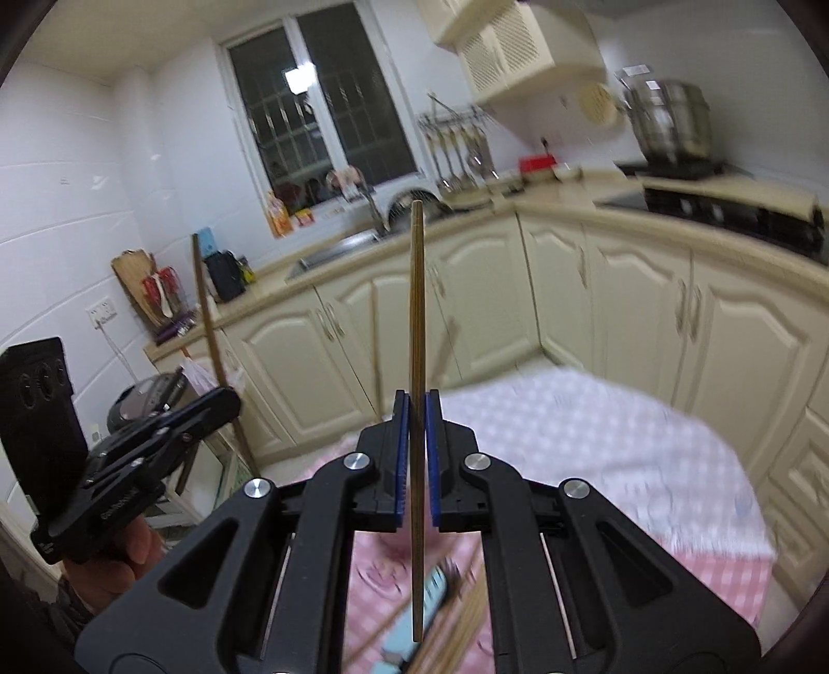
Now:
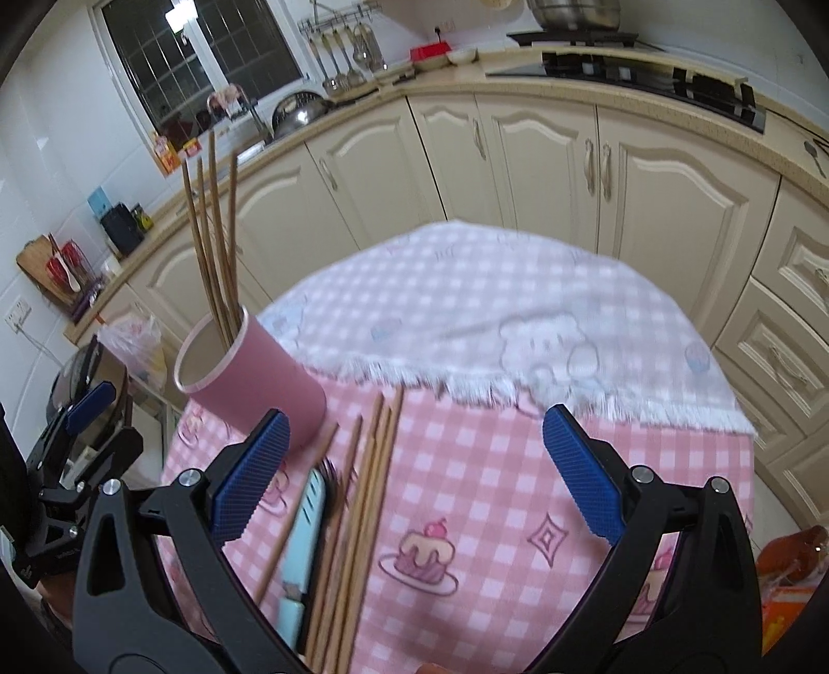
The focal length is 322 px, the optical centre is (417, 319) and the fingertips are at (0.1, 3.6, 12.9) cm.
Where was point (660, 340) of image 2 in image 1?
[719, 488]
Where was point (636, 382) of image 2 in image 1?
[695, 522]
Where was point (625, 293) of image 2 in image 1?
[700, 450]
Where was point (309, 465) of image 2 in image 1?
[430, 563]
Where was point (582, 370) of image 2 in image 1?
[658, 512]
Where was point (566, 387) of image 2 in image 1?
[645, 524]
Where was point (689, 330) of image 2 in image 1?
[742, 478]
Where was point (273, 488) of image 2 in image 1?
[389, 576]
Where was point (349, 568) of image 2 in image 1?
[453, 648]
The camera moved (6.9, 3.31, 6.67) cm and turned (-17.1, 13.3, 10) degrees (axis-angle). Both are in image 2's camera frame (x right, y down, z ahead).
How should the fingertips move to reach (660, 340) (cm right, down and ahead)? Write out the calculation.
Match in image 1: (719, 488)
Lens distortion: too large to triangulate
Depth by eye: about 19.7 cm
Right of the camera: about 19.0 cm
Down from the camera: about 1.6 cm
From the fingertips = (right, down, depth) - fingertips = (19.0, 1.6, 19.7) - (0.1, 3.6, 12.9) = (18.9, -2.0, 6.8) cm
Between the fingers? no
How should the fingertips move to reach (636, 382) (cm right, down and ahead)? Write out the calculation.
Match in image 1: (695, 522)
Lens distortion: too large to triangulate
Depth by eye: about 18.6 cm
Right of the camera: about 15.6 cm
Down from the camera: about 4.5 cm
From the fingertips = (right, down, depth) - fingertips = (15.6, 4.5, 18.6) - (0.1, 3.6, 12.9) = (15.5, 0.9, 5.7) cm
Between the fingers? no
